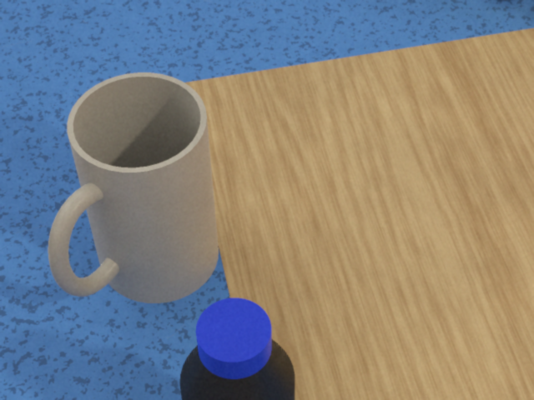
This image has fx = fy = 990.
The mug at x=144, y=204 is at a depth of 48.9 cm.
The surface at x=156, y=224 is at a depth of 50.2 cm.
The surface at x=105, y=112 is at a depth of 52.2 cm.
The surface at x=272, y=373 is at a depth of 40.4 cm.
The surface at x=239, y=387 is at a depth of 39.7 cm.
